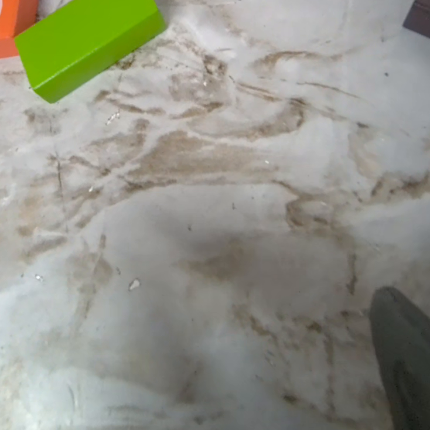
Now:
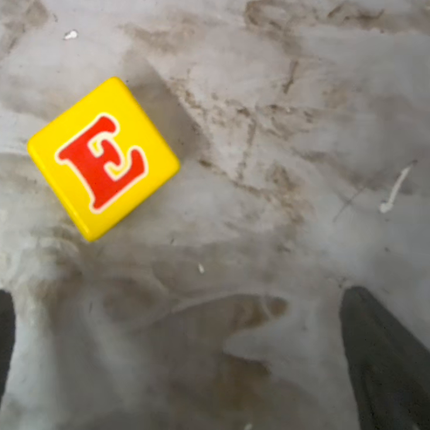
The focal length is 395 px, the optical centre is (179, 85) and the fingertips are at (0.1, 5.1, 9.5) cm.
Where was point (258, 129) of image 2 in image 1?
[335, 345]
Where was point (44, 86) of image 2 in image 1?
[120, 344]
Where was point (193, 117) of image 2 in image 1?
[264, 346]
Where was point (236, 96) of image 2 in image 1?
[302, 311]
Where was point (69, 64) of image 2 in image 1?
[138, 315]
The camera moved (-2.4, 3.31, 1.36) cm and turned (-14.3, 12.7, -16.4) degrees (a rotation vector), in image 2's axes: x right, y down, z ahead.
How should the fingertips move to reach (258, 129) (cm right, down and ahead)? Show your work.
In image 1: (335, 345)
Lens distortion: small, but non-square pixels can throw off triangulation
Depth by eye ≈ 12.3 cm
Right of the camera = (x - centre x) × depth / focal length = (258 - 179) × 12.3 / 395 = 2.5 cm
Down from the camera = (y - centre y) × depth / focal length = (129 - 85) × 12.3 / 395 = 1.4 cm
Offset = (right, down, depth) - fingertips = (2.5, 1.4, 12.3) - (0.1, 5.1, 9.5) = (2.4, -3.7, 2.8) cm
Would the fingertips close on that exact spot? no
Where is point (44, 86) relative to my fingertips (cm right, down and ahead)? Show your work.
In image 1: (120, 344)
Lens distortion: small, but non-square pixels can throw off triangulation
Depth by eye ≈ 12.1 cm
Right of the camera = (x - centre x) × depth / focal length = (44 - 179) × 12.1 / 395 = -4.1 cm
Down from the camera = (y - centre y) × depth / focal length = (86 - 85) × 12.1 / 395 = 0.0 cm
Offset = (right, down, depth) - fingertips = (-4.1, 0.0, 12.1) - (0.1, 5.1, 9.5) = (-4.2, -5.1, 2.6) cm
Would the fingertips close on that exact spot? no
